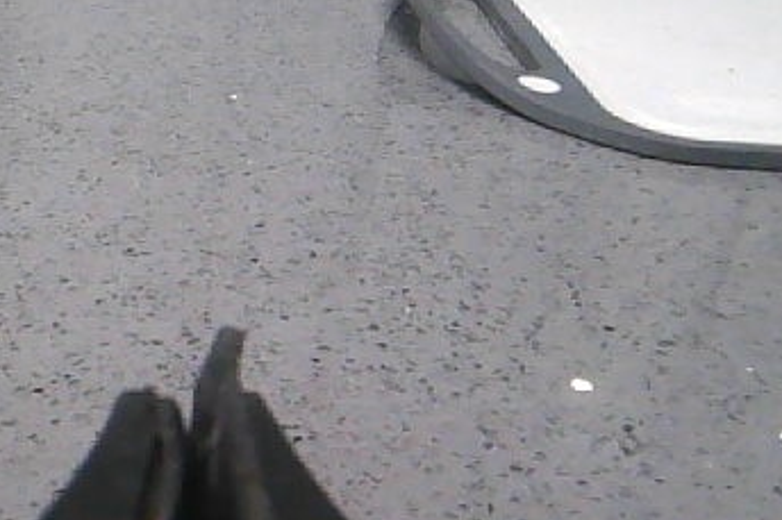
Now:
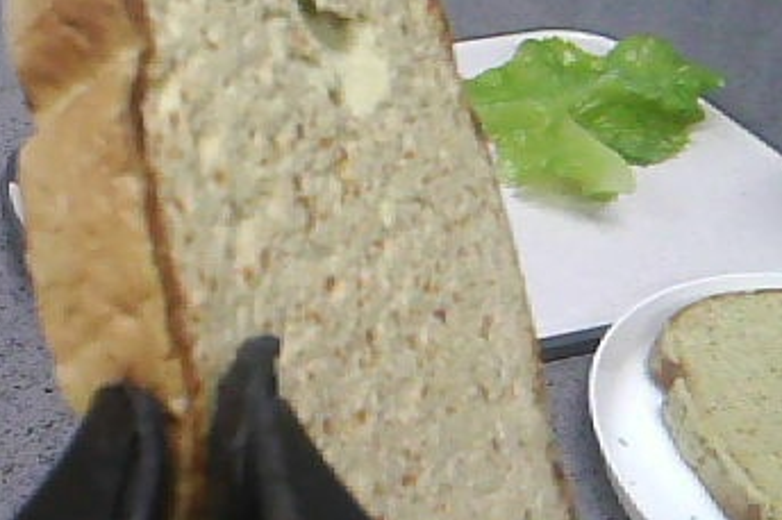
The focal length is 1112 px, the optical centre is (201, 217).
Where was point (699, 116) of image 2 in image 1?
out of view
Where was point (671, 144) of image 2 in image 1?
out of view
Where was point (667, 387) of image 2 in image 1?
out of view
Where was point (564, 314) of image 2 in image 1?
out of view
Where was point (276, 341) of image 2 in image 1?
out of view
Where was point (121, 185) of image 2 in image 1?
out of view
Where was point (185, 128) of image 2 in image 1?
out of view
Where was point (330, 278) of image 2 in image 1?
out of view
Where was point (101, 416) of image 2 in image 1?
on the gripper
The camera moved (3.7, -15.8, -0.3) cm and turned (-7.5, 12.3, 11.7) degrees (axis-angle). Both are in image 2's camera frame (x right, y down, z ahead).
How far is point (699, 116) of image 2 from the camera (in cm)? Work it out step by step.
Same point in image 1: out of view, so can't triangulate
Depth ≈ 54.0 cm
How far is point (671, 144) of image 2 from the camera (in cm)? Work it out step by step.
Same point in image 1: out of view, so can't triangulate
Depth ≈ 53.1 cm
